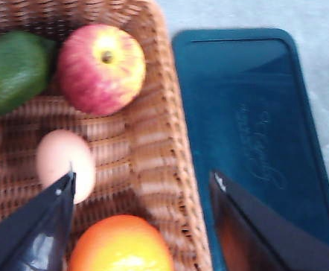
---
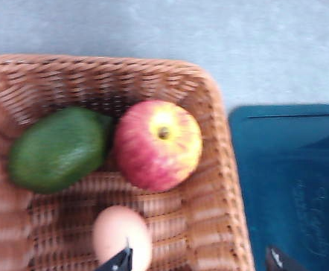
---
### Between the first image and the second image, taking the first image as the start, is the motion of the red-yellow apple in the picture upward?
No.

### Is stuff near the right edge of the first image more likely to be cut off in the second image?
Yes.

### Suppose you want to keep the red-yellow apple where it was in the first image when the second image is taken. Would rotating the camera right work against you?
No.

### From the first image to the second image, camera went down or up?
Up.

